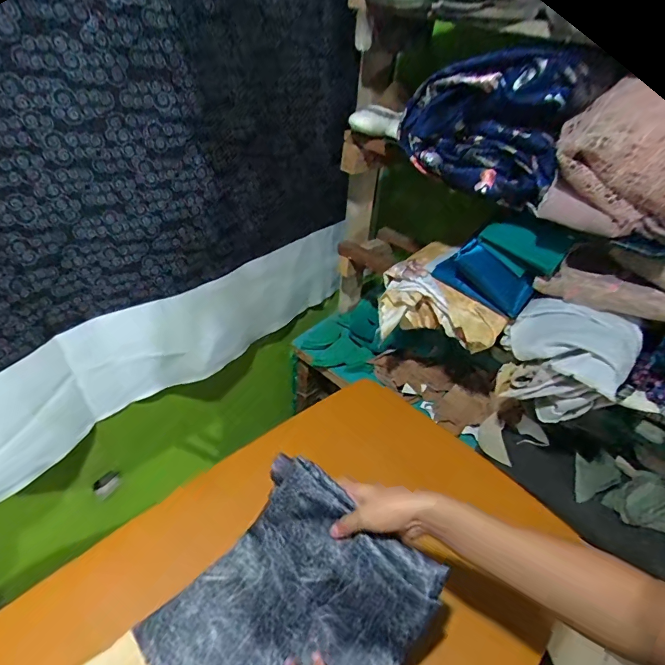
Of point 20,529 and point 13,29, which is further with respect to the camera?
point 20,529

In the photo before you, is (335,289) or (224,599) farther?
(335,289)

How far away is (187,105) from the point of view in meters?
0.624

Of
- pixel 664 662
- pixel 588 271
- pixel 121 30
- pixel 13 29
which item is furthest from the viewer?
pixel 588 271

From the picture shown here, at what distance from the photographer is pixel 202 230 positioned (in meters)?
0.751

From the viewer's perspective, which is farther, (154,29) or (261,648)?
(154,29)

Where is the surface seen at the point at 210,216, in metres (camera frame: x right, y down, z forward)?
(-0.223, -0.213, 0.750)

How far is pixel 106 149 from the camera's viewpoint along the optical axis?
22.90 inches

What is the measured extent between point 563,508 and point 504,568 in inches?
19.72

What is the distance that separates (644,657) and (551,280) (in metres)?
0.512

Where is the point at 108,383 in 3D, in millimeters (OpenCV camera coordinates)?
(-433, 99, 793)

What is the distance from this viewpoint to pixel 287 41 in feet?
2.469

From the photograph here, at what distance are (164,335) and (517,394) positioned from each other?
2.290 feet

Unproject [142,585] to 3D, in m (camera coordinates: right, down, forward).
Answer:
(-0.308, 0.409, 0.664)

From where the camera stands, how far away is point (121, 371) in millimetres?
808

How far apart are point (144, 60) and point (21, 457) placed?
26.34 inches

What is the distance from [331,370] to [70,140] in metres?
0.683

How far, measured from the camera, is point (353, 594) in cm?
43.4

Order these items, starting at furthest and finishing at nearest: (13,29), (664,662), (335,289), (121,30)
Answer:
(335,289) > (121,30) > (13,29) > (664,662)

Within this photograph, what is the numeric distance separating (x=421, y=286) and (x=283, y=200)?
0.364 meters

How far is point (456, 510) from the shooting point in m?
0.400

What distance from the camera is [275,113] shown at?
0.803 meters

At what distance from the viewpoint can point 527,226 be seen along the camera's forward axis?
2.154ft
